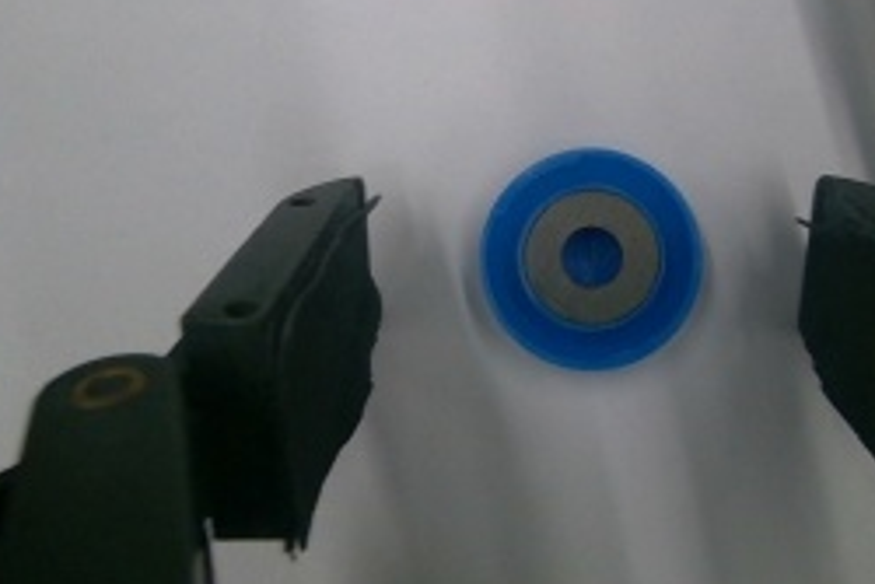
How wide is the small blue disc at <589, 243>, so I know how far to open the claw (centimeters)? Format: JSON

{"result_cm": 2.9}

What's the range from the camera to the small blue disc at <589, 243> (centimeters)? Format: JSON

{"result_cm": 10.1}

